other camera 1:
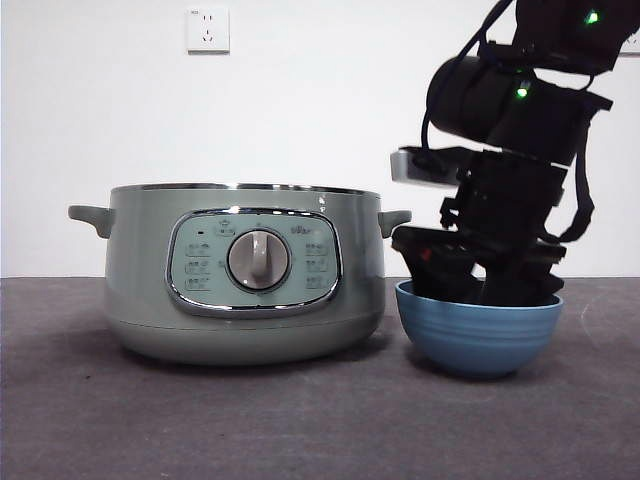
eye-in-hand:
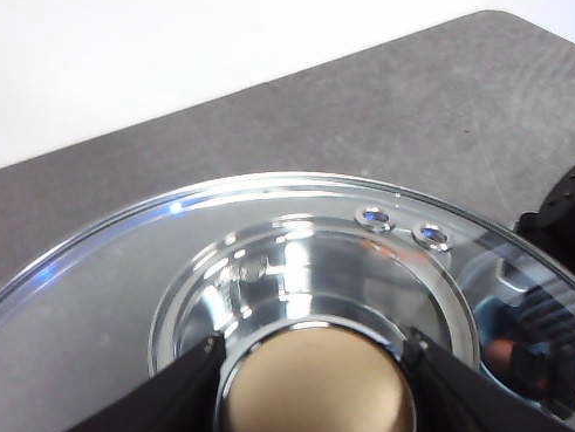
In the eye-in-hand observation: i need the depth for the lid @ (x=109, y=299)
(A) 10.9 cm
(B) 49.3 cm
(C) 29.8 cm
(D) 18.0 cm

(D)

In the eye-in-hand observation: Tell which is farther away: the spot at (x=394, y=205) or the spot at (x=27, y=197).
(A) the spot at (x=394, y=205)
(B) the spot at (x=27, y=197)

(B)

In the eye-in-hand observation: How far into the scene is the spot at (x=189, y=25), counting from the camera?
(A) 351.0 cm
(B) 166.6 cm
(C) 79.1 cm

(C)

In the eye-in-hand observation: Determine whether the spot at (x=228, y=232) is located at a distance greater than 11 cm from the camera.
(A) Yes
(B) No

(A)

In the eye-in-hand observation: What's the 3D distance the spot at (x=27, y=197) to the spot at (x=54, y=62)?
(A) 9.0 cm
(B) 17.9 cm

(B)

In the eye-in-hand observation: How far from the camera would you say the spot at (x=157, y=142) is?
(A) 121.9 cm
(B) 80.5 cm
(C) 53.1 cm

(B)

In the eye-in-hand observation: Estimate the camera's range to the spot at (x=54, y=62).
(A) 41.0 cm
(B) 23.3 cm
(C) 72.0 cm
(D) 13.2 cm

(C)

